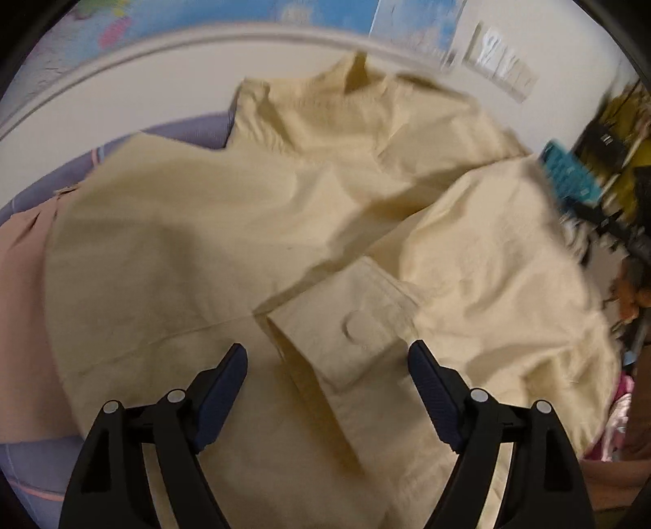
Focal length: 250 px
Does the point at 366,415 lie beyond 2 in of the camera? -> Yes.
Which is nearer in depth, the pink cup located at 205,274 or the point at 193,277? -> Not visible.
